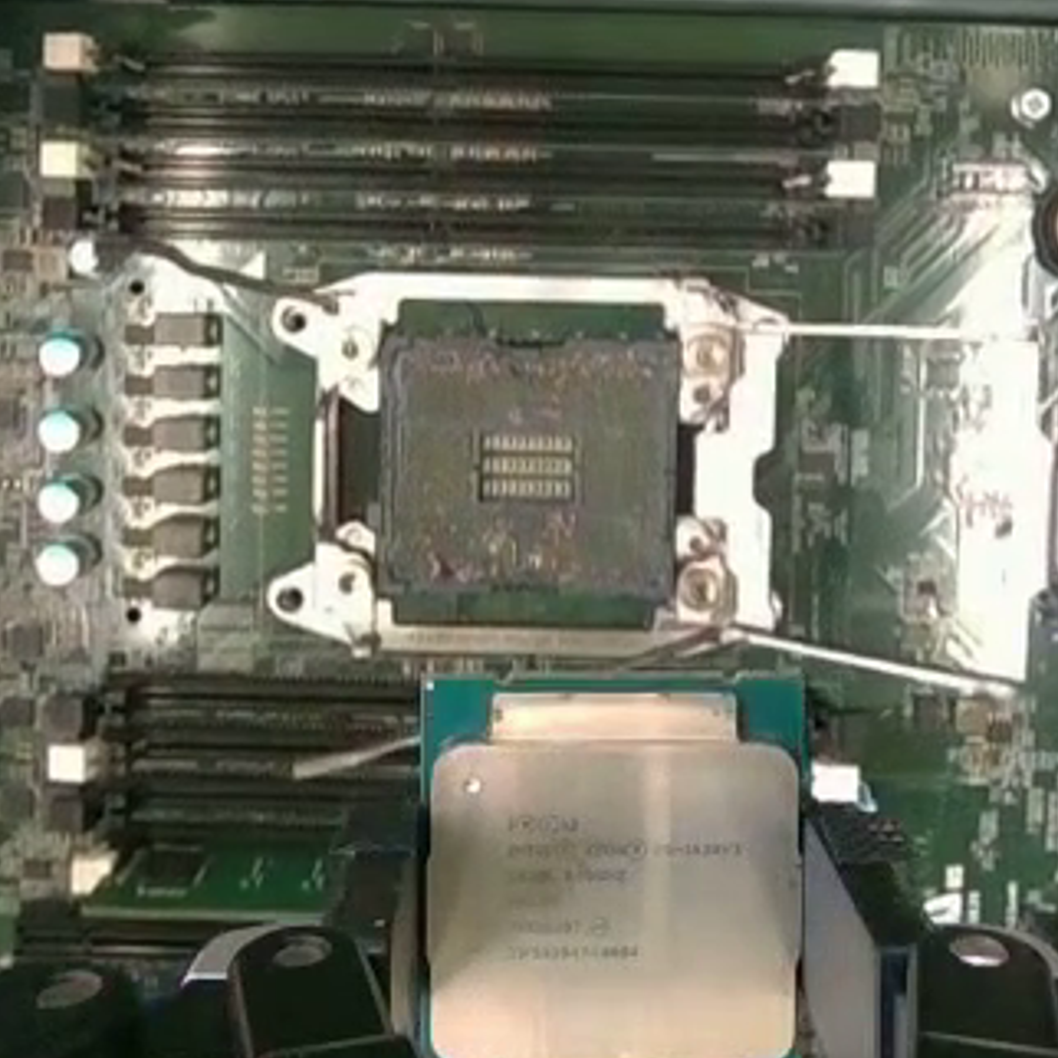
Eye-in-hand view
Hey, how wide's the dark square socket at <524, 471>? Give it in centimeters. 5.8 cm
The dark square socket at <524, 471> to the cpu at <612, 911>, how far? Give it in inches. 4.8 in
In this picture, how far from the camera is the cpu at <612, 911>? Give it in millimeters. 145 mm
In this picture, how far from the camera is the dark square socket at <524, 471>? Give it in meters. 0.261 m
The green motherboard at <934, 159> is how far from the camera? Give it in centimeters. 26.3 cm
